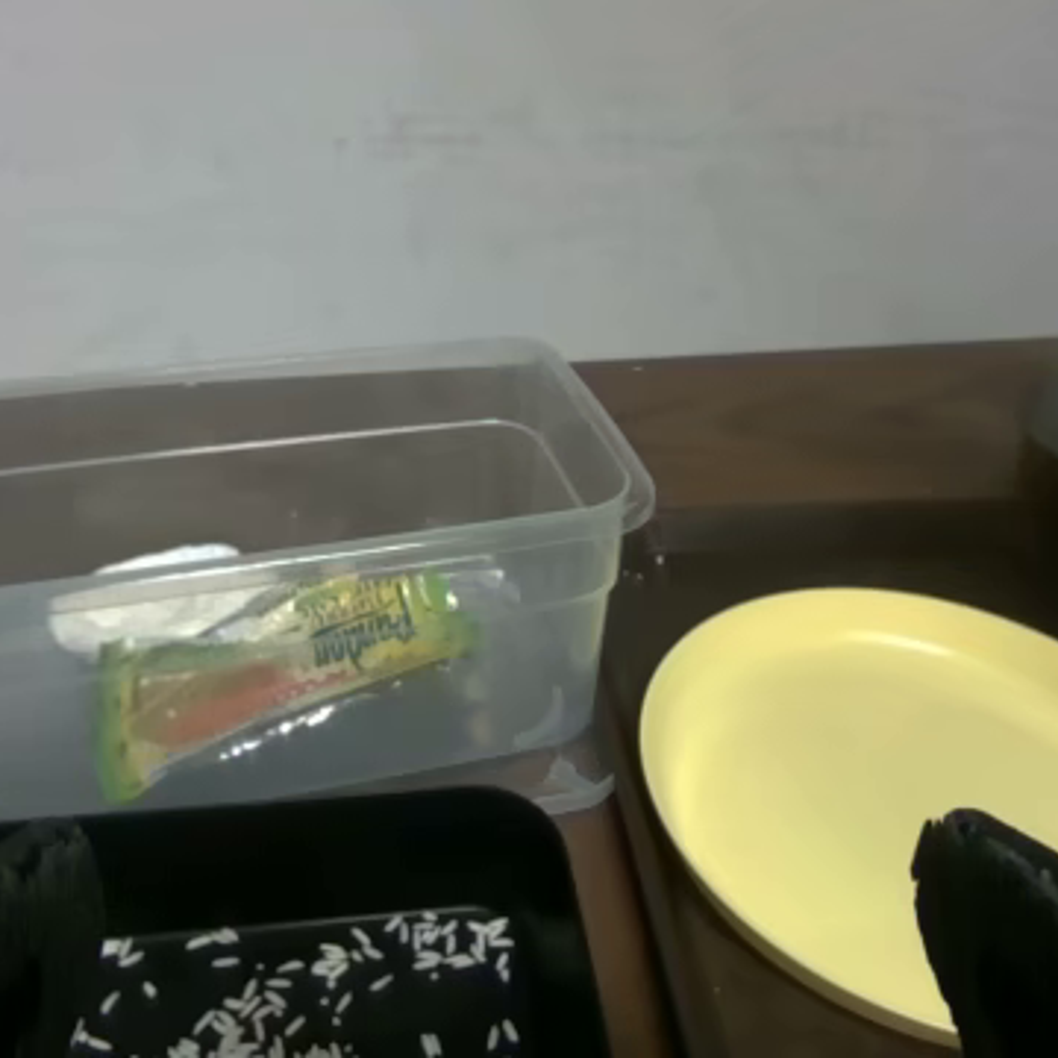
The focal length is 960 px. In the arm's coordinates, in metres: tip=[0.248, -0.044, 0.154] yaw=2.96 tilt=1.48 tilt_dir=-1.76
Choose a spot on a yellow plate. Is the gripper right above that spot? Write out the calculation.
Yellow plate: pixel (859, 709)
Going straight down, the gripper lands: below the image
Error right in the image: about 0.137 m
Error up in the image: about 0.198 m
Image right, in the arm's axes = (cos(yaw), sin(yaw)) = (cos(2.96), sin(2.96)) = (-0.984, 0.181)
Image up, in the arm's axes = (-sin(yaw), cos(yaw)) = (-0.181, -0.984)
Move = error right * image right + error up * image up = 0.137 * (-0.984, 0.181) + 0.198 * (-0.181, -0.984) = (-0.171, -0.170) m
Target = tip + move = (0.248, -0.044) + (-0.171, -0.170) = (0.077, -0.214) m
Length of the move = sqrt((-0.171)^2 + (-0.170)^2) = 0.241 m
Lined up (within 0.02 m)? 0.241 >= 0.02, so no
